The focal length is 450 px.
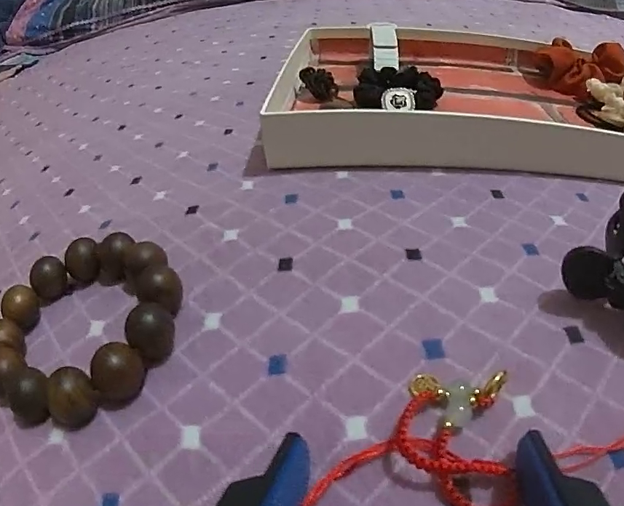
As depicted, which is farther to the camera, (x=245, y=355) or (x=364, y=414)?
(x=245, y=355)

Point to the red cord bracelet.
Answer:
(452,462)

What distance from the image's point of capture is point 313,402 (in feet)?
0.444

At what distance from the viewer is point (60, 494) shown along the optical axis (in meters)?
0.115

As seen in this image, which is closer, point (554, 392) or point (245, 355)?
point (554, 392)

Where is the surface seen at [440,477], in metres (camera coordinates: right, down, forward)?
(0.033, 0.061, 0.107)

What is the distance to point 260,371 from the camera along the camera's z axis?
0.147 meters

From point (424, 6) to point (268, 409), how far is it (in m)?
0.821

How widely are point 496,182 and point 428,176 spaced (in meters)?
0.038

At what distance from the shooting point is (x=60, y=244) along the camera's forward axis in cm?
22.6

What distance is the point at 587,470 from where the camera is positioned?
0.101 metres

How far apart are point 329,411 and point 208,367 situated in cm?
4.7

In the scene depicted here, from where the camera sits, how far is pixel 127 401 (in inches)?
5.63

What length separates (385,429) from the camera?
0.408 feet

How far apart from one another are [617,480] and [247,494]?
10.5 cm

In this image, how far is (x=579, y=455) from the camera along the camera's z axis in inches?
4.14

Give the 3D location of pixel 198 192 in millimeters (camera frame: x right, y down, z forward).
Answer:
(-65, -35, 248)

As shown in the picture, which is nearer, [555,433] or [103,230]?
[555,433]
